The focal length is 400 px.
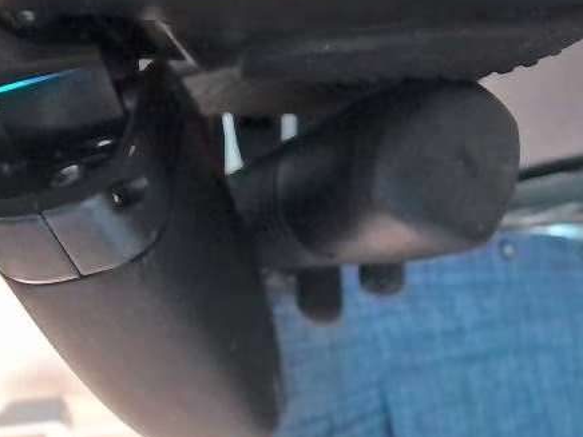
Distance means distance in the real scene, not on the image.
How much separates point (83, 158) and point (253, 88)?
0.034m

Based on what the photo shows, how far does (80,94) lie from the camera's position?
53mm

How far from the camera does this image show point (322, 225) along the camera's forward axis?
0.089 meters

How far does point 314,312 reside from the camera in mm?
182

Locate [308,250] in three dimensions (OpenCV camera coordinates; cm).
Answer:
(0.4, 0.8, 10.0)

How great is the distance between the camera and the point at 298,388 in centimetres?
24.1

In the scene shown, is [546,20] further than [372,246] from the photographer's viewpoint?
No

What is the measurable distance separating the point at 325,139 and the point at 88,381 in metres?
0.072

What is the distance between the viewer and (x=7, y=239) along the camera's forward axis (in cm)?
5.5

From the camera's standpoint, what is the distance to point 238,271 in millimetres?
79

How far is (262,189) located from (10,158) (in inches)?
2.43

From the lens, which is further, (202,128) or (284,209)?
(284,209)

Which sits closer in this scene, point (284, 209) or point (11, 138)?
point (11, 138)

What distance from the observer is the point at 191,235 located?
0.214 feet

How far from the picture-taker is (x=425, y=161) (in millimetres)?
74

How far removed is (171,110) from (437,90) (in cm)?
4.7

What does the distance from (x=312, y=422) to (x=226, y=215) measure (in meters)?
0.205

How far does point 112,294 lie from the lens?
0.063 m

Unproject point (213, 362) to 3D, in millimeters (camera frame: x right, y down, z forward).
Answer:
(-16, 29, 79)

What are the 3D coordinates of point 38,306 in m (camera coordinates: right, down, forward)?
(-0.043, 0.015, 0.065)

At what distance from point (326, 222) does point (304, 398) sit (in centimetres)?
18.8
